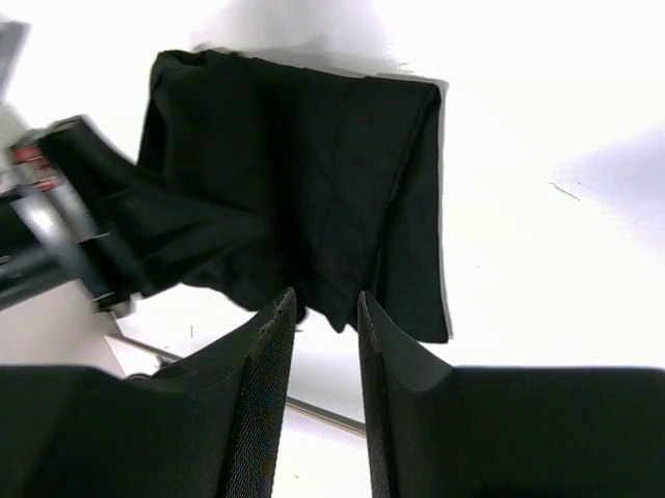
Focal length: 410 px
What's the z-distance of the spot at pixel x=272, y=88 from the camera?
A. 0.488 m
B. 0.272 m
B.
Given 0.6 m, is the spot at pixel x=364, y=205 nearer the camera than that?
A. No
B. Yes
B.
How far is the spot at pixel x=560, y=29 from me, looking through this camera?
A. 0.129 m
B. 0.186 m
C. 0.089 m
B.
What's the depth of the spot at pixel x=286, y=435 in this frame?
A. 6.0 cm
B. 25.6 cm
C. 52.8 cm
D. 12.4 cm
C.
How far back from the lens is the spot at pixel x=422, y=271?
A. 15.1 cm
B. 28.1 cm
B.
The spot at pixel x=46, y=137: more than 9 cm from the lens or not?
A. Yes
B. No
A.
